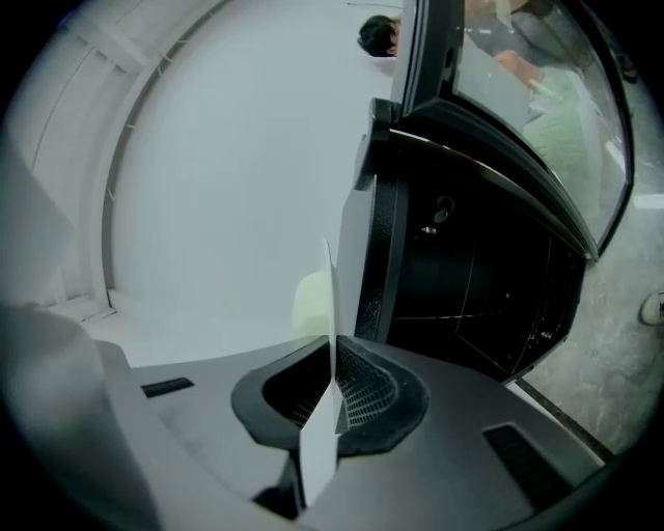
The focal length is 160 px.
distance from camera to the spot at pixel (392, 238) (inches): 5.0
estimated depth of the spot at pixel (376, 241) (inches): 5.0
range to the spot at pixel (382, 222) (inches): 5.0
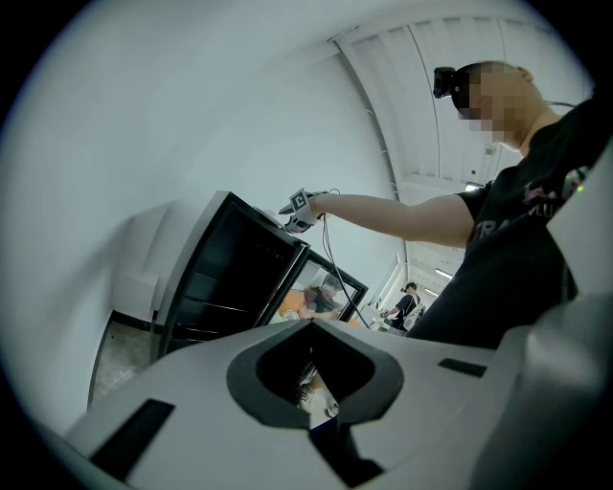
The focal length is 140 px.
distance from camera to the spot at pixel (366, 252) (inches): 86.2
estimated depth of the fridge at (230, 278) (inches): 28.3
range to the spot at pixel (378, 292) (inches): 141.4
